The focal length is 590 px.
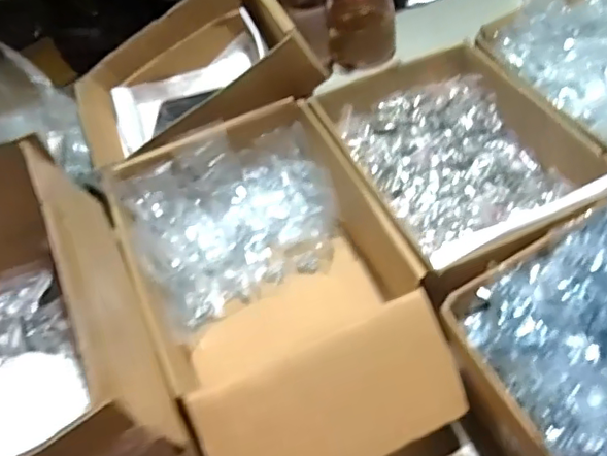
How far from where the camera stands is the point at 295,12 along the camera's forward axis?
0.854 metres

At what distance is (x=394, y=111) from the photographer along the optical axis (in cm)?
77.7

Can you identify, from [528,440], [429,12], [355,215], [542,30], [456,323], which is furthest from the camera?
[429,12]

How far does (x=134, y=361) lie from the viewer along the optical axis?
49.5 centimetres

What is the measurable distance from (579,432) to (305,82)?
510mm

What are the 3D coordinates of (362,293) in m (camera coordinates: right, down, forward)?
(0.070, 0.076, 0.688)

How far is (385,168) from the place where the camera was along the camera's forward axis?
0.740 meters

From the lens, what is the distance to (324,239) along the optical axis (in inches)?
28.21

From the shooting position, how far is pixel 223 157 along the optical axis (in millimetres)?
737

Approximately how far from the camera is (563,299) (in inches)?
20.05

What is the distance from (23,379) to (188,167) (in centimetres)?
28.0

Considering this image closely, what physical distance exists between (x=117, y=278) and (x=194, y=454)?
171mm

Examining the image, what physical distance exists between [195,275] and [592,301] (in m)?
0.428

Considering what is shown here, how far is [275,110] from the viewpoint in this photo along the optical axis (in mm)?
730

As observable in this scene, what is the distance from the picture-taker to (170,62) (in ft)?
2.850

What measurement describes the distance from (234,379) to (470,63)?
0.519 m

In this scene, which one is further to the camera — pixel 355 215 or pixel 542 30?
pixel 542 30

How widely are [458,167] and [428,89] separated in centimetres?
11.6

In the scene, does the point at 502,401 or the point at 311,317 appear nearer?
the point at 502,401

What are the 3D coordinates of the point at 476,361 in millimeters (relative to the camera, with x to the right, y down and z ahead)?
(151, 116, 503)

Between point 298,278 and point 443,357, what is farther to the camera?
point 298,278

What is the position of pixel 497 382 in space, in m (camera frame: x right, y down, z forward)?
(0.163, 0.130, 0.486)

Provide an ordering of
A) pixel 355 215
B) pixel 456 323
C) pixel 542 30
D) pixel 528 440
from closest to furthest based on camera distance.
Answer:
pixel 528 440 < pixel 456 323 < pixel 355 215 < pixel 542 30
